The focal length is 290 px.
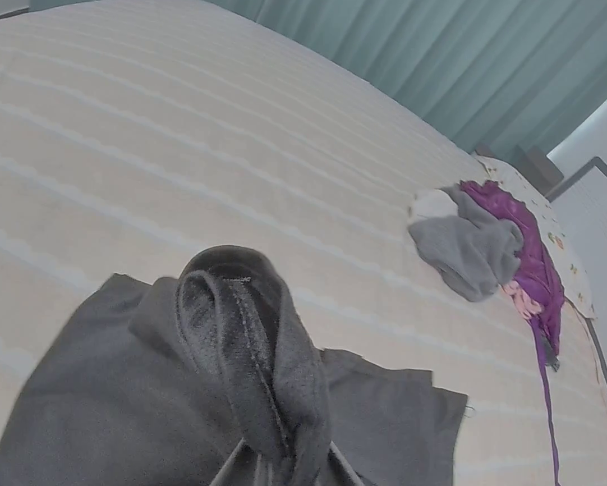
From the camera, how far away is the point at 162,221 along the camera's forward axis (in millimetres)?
263

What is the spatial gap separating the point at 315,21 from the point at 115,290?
153.2 cm

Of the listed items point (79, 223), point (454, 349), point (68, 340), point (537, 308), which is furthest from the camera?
point (537, 308)

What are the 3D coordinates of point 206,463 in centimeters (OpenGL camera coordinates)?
(-5.9, -13.4, -14.1)

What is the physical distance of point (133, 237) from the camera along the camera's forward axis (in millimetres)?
238

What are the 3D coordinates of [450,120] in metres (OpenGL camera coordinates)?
(0.795, 0.680, -1.455)

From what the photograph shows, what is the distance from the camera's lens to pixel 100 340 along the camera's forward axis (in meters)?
0.16

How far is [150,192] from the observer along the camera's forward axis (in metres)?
0.28

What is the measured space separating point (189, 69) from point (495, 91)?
4.937 ft

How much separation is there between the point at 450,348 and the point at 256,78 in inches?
24.63

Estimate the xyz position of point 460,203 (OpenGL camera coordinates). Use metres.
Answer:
(0.312, 0.084, -0.544)

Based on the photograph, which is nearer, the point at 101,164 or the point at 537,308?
the point at 101,164

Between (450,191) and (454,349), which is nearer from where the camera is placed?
(454,349)

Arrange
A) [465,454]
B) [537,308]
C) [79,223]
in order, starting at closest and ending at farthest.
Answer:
[79,223]
[465,454]
[537,308]

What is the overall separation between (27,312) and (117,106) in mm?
304

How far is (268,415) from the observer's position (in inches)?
2.74

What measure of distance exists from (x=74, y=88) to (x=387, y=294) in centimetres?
51.5

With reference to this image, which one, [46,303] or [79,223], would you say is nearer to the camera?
[46,303]

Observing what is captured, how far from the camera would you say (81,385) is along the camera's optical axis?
0.453 ft

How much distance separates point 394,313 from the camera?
33.3 centimetres

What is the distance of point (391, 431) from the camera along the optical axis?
218mm

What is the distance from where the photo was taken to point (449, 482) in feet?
0.70

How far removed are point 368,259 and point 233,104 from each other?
13.50 inches
